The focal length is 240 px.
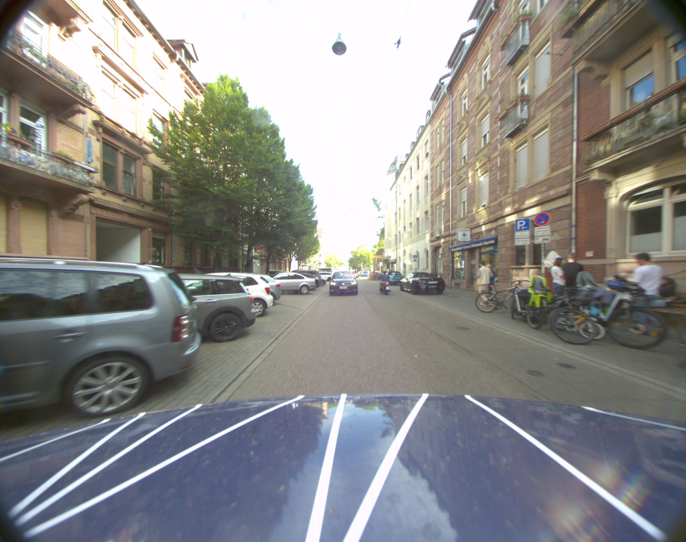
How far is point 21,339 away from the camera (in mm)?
2263

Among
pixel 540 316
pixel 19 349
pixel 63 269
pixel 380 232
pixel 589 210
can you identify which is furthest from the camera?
pixel 380 232

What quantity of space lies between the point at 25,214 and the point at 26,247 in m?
1.23

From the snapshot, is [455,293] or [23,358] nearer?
[23,358]

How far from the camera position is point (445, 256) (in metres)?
19.3

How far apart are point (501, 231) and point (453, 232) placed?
5935 millimetres

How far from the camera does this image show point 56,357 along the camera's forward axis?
2.30 m

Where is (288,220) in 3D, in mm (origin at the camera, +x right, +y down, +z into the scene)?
(-4108, -3935, 17713)

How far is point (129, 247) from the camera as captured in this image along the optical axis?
1425 centimetres

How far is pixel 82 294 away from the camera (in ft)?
8.35

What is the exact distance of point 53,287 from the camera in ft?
7.94

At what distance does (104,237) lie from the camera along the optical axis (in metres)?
14.3

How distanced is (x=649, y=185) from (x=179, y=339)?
11.2 m

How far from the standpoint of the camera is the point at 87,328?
8.17 feet

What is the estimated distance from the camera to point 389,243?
141ft

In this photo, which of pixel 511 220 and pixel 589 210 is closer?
pixel 589 210

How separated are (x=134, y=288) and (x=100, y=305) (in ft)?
1.06

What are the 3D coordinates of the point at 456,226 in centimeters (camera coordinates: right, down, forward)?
(824, -341, 1763)

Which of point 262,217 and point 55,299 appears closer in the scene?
point 55,299

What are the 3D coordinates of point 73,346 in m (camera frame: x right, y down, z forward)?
(-2.70, 0.73, 2.40)

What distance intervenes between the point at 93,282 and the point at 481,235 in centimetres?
1619

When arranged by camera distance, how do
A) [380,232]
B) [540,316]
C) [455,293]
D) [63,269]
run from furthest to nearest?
[380,232], [455,293], [63,269], [540,316]

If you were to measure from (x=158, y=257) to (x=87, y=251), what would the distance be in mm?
8486
